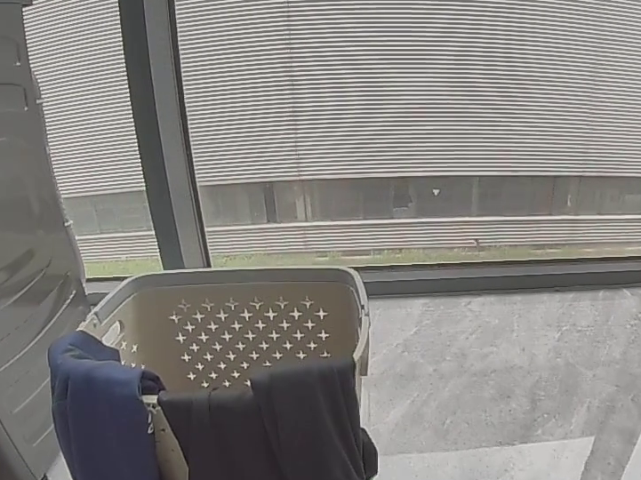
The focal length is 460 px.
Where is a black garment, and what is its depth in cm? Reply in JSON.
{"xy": [308, 402], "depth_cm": 46.1}
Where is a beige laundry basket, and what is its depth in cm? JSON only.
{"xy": [208, 326], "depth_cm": 73.3}
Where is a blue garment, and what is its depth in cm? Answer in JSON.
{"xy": [101, 420], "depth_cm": 45.1}
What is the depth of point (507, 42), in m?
1.12
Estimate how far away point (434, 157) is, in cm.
126.4
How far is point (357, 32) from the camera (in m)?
1.09
